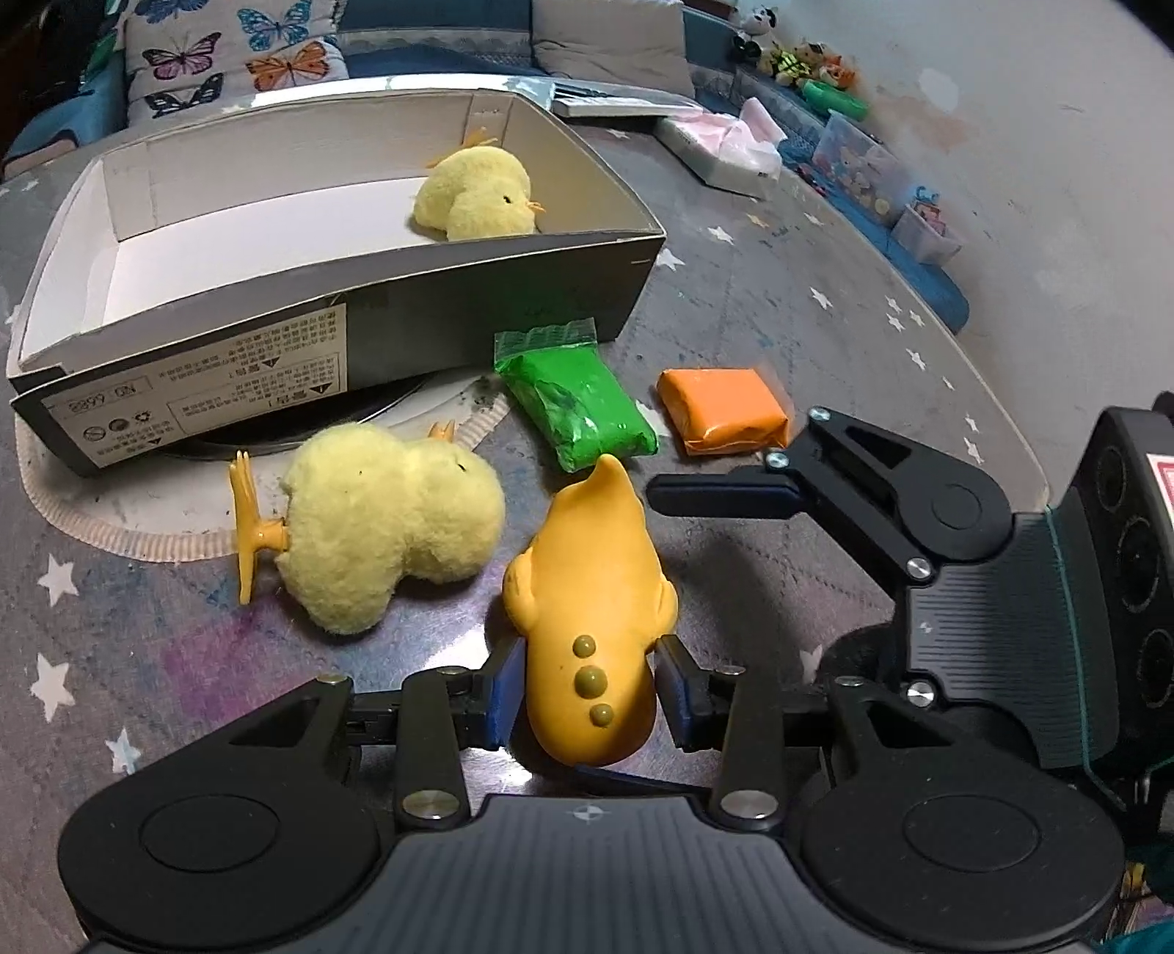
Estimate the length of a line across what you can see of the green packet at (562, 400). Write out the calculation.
Actual size ≈ 4.0 cm
Edge pixels: (531, 418), (612, 373)
Apparent size = √((612 - 531)² + (418 - 373)²) = 93 px
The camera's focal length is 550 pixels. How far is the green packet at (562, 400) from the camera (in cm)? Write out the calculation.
Distance from the camera = focal length · actual size / apparent size = 550 · 4.0 / 93 = 23.7 cm
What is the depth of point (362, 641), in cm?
17.4
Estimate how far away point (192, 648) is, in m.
0.15
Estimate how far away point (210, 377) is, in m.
0.15
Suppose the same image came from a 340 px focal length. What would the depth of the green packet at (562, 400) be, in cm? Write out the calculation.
Distance from the camera = focal length · actual size / apparent size = 340 · 4.0 / 93 = 14.6 cm
